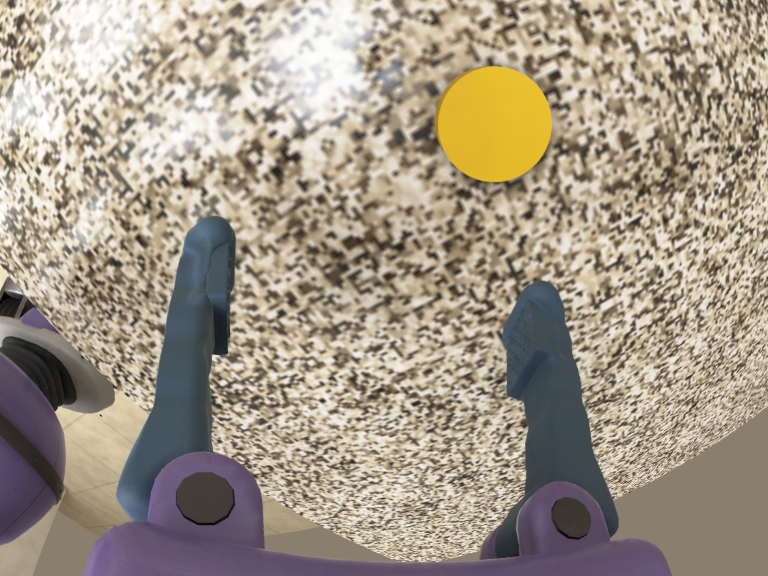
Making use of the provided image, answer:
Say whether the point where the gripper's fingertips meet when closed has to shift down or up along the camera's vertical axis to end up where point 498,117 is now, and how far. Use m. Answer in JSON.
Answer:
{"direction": "up", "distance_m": 0.070}

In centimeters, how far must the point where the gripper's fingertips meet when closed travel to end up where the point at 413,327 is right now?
9.1

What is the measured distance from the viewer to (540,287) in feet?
0.42

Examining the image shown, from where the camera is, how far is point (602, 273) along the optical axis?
0.672 ft

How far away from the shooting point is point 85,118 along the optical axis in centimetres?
14.4

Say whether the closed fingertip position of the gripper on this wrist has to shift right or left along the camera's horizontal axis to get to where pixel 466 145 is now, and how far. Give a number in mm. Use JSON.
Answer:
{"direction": "right", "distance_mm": 37}

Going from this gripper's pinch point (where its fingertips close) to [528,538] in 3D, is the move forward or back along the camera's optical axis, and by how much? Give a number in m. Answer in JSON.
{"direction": "back", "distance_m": 0.080}

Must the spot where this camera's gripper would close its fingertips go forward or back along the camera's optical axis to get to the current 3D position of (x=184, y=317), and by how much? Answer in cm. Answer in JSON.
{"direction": "back", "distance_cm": 5.3}

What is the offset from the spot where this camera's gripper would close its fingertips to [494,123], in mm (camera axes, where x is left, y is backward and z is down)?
(-49, -15, -68)

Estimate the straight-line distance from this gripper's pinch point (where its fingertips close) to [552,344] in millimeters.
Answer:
62

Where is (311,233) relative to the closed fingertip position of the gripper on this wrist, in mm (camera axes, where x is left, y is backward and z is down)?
(34, -51, -24)

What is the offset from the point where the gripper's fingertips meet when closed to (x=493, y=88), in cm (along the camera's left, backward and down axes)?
(-4.7, -0.7, -8.1)

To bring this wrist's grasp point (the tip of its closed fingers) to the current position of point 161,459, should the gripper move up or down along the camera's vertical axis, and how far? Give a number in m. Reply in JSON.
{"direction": "down", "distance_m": 0.031}

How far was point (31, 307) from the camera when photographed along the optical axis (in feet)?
2.12

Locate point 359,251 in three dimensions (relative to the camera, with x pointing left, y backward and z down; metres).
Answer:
(0.012, -0.193, -0.018)

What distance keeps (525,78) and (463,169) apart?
50mm

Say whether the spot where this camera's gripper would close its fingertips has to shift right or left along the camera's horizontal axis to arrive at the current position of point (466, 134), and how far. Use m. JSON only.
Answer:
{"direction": "right", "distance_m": 0.036}

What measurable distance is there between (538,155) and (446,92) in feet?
0.17

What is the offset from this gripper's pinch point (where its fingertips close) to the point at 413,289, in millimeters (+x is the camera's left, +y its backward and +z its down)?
(-17, -71, 3)

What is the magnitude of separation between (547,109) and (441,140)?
5.0 cm
